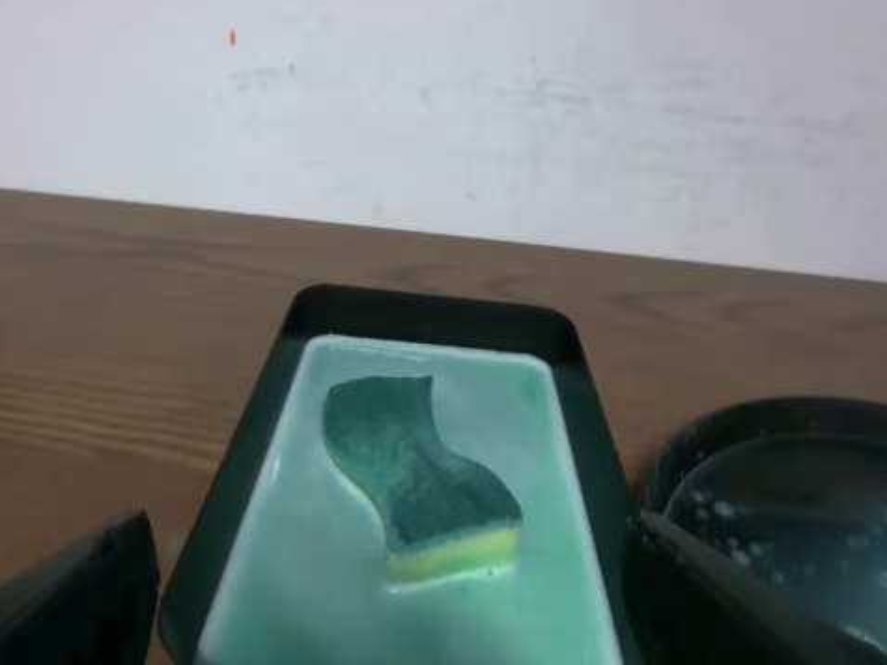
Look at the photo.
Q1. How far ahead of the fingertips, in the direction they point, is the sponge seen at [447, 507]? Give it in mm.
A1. 136 millimetres

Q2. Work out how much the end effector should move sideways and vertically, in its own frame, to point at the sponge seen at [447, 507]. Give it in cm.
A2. right 2.5 centimetres, down 11.6 centimetres

